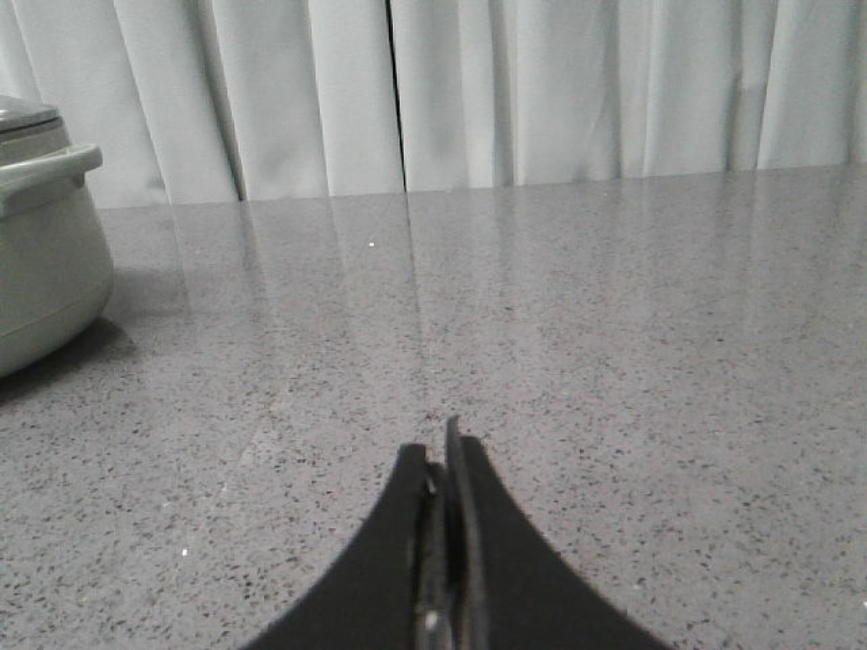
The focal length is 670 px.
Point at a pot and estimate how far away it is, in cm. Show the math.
Location: (41, 259)
Opposite edges: (57, 111), (57, 348)
Apparent size = 348 - 111 = 237 px
Real size ≈ 14.2 cm
Depth = focal length · real size / apparent size = 670 · 14.2 / 237 = 40.1 cm
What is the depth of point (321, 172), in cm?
77.7
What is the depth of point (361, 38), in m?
0.70
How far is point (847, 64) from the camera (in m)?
0.67
